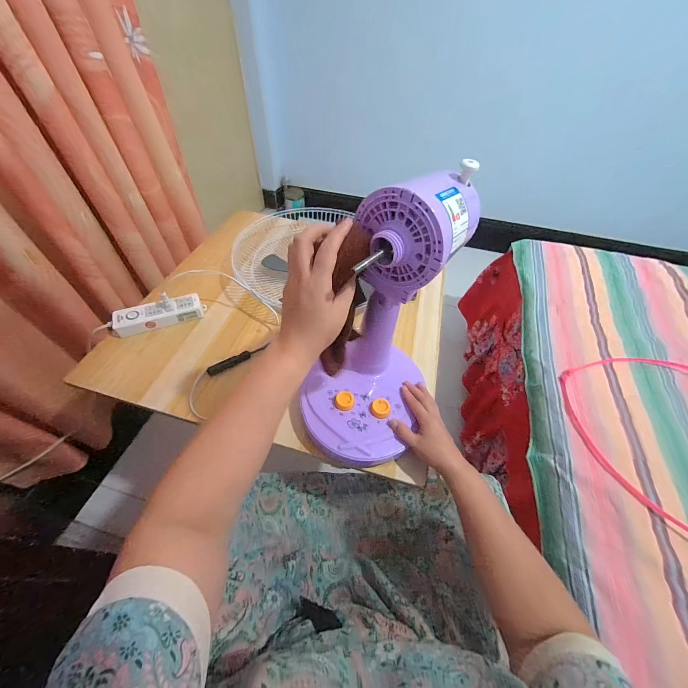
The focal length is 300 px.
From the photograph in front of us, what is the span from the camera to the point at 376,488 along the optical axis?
2.136 feet

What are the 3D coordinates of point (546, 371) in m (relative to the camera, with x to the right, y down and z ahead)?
(0.489, 0.066, 0.716)

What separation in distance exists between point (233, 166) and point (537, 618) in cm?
223.2

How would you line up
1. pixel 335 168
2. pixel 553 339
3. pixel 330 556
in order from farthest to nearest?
pixel 335 168 > pixel 553 339 > pixel 330 556

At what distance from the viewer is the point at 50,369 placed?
0.821 m

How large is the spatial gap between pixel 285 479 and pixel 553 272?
994 millimetres

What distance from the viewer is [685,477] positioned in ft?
1.774

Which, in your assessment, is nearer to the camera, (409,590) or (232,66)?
(409,590)

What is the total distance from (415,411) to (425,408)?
18 millimetres

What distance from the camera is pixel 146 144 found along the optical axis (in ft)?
2.565

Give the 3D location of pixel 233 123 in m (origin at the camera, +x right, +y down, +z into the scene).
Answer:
(-0.634, -1.260, 1.691)

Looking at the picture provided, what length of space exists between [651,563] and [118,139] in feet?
4.408

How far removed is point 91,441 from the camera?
930 mm

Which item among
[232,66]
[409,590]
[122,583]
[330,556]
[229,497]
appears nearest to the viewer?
[122,583]

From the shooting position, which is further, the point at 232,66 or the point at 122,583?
the point at 232,66

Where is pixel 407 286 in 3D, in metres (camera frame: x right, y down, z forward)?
(0.070, -0.064, 0.330)

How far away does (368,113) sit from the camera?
6.612 ft

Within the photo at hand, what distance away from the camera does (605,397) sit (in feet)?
2.138

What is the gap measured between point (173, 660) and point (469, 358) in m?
1.196

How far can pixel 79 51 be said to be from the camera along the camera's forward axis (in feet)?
1.987

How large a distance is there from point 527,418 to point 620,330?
1.242ft

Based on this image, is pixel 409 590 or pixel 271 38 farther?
pixel 271 38

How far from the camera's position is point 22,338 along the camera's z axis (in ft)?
2.470
